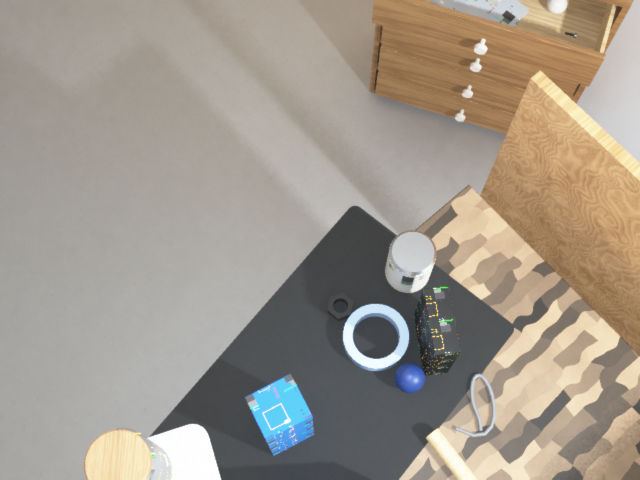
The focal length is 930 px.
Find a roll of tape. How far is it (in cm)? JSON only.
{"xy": [390, 317], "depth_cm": 149.4}
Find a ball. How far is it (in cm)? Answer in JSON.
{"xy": [409, 378], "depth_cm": 143.9}
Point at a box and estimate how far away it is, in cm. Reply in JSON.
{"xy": [436, 330], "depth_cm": 134.7}
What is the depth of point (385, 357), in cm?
147.3
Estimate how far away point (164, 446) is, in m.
1.232
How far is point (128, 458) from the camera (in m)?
1.078
